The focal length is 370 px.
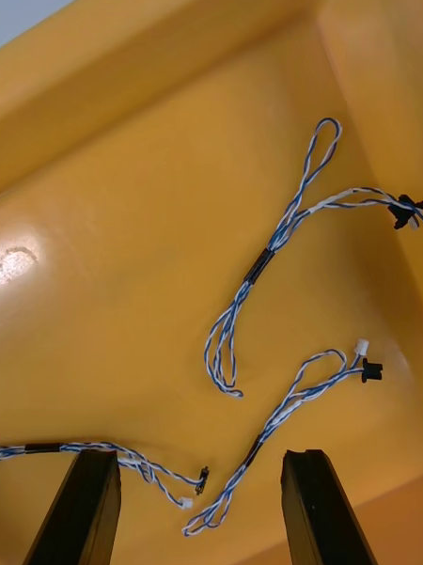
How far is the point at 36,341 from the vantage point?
19.2 centimetres

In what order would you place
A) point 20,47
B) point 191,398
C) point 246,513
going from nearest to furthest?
point 20,47 < point 191,398 < point 246,513

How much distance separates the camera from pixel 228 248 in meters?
0.187

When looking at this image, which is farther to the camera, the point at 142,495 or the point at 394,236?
the point at 142,495

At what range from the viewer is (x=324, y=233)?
0.188 meters

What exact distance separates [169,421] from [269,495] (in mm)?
82

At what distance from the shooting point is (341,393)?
213mm

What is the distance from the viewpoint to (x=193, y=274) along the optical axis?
18.8 cm

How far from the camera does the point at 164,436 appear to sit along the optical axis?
212 millimetres

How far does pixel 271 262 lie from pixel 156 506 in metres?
0.164

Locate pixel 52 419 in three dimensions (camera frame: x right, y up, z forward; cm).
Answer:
(-8.9, -7.7, 20.4)

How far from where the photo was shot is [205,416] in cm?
21.0

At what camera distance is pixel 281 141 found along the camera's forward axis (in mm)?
175

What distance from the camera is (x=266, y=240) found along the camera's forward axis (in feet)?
0.613

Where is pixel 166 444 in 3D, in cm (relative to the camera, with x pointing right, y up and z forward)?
(-2.6, -9.3, 21.3)

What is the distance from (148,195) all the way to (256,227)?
0.179 ft

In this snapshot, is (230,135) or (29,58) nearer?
(29,58)

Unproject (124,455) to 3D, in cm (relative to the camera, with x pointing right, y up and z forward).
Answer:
(-5.0, -9.9, 21.1)

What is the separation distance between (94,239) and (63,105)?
0.069m

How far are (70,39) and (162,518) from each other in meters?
0.248

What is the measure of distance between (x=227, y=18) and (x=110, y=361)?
163mm

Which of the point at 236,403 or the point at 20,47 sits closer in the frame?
the point at 20,47

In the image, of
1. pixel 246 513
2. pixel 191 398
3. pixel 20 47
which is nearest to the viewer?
pixel 20 47
